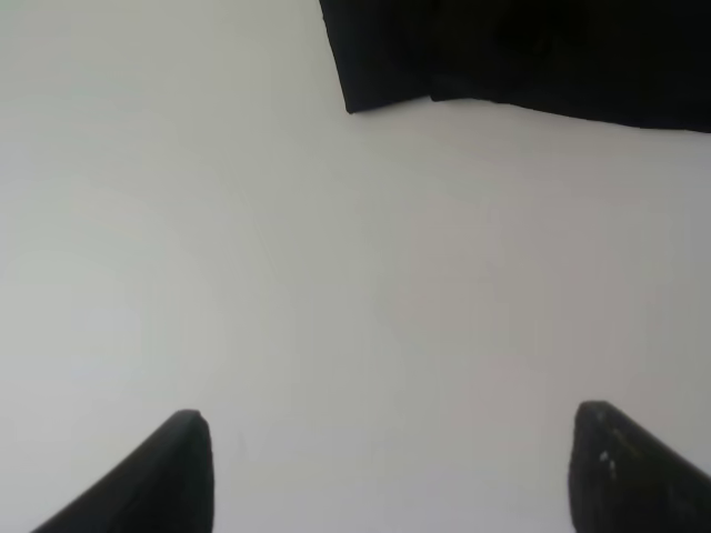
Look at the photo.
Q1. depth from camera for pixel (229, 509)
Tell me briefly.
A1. Pixel (229, 509) lies at roughly 39.5 cm from the camera.

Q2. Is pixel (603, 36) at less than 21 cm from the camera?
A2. No.

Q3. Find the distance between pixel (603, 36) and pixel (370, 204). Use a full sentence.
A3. Measured in 3D, the distance from pixel (603, 36) to pixel (370, 204) is 15.9 cm.

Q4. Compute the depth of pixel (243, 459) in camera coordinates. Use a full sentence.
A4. From the look of it, pixel (243, 459) is 39.6 cm from the camera.

